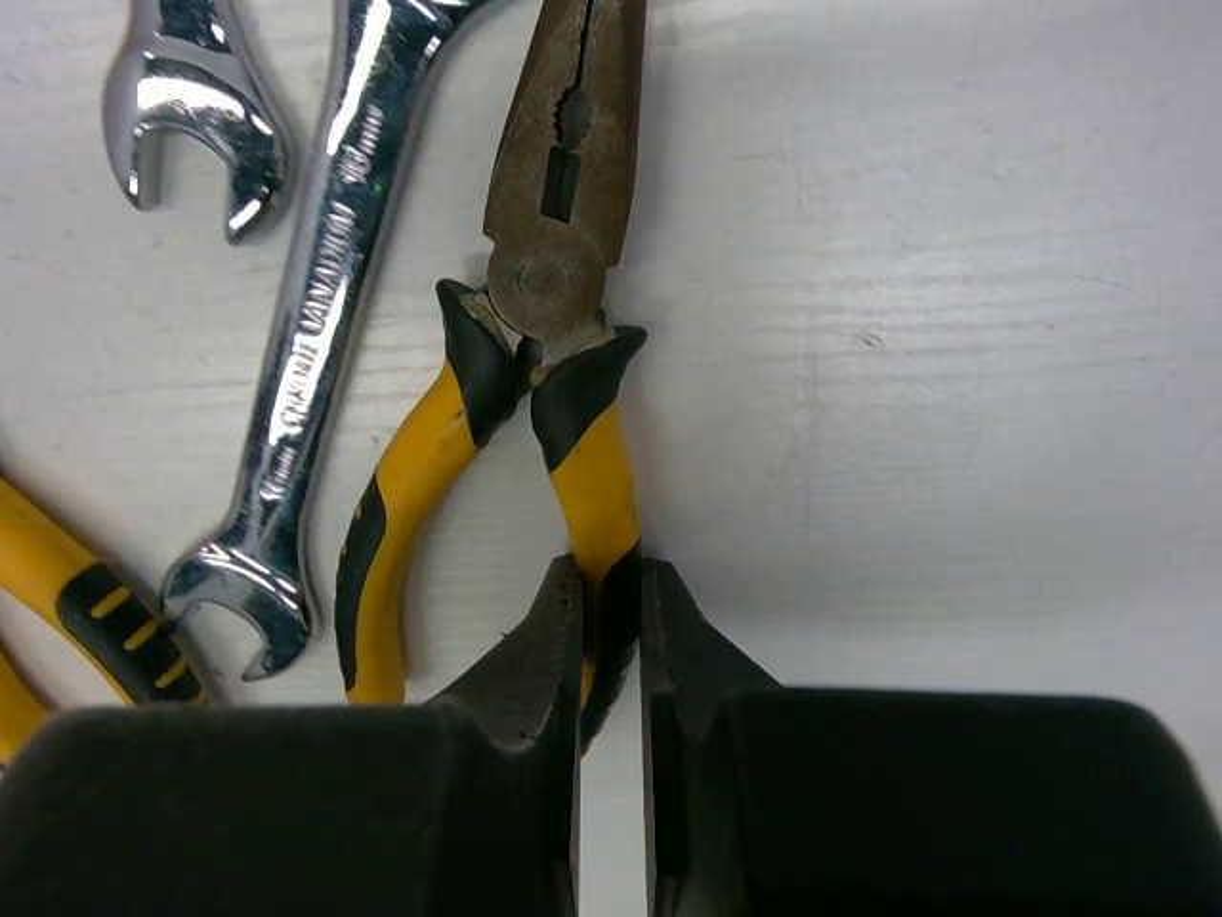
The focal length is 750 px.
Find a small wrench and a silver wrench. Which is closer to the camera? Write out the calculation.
Small wrench: pixel (184, 75), depth ≈ 11.4 cm
Silver wrench: pixel (249, 572), depth ≈ 15.3 cm
Comparison: 11.4 < 15.3
Closer to the camera: small wrench
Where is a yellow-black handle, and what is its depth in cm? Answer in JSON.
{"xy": [478, 392], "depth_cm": 11.9}
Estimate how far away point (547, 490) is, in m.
0.143
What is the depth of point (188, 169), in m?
0.122
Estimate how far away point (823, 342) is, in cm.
12.7
